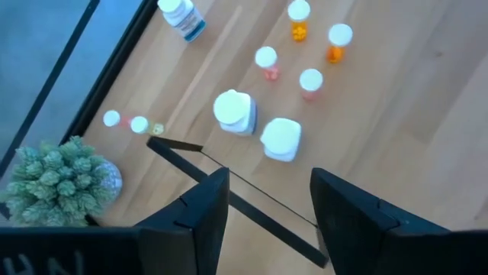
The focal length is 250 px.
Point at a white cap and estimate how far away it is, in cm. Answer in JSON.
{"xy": [267, 56], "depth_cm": 30.9}
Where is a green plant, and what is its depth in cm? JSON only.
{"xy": [56, 192], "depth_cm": 34.2}
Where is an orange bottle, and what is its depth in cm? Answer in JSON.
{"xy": [341, 30], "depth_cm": 29.1}
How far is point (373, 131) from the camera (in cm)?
37.0
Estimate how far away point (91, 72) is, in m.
1.57
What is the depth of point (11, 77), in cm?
173.1
